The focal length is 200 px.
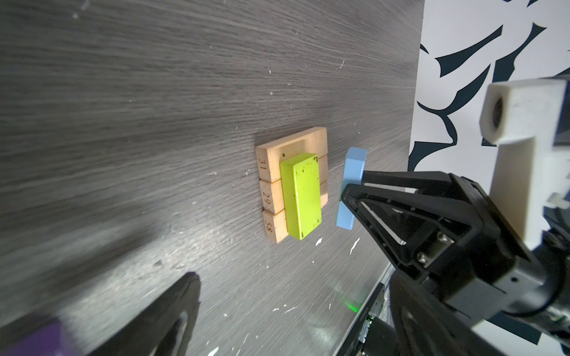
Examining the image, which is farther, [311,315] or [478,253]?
[311,315]

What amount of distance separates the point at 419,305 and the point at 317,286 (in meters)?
0.20

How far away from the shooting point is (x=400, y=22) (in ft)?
1.09

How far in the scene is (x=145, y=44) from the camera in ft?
0.31

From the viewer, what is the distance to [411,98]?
0.44 m

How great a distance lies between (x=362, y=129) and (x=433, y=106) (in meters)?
0.34

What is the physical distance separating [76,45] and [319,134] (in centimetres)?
15.3

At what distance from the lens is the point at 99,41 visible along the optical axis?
0.08m

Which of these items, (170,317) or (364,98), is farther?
(364,98)

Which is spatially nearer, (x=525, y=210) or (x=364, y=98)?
(x=525, y=210)

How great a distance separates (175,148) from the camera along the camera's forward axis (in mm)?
110

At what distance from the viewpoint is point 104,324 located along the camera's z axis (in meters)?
0.10

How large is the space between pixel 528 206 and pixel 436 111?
1.557 feet

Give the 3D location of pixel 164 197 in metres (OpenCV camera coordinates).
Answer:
(-0.071, 0.014, 0.109)

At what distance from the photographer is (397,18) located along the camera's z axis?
31.8cm

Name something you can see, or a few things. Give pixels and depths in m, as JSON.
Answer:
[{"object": "green block", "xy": [300, 196], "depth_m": 0.152}]

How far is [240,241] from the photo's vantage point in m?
0.15

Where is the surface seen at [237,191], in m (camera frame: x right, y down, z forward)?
(-0.039, 0.015, 0.144)
